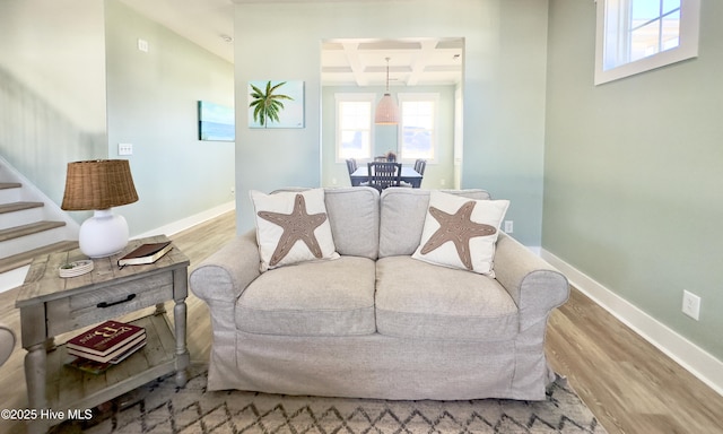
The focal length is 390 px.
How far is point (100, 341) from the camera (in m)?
1.777
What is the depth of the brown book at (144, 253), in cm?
172.8
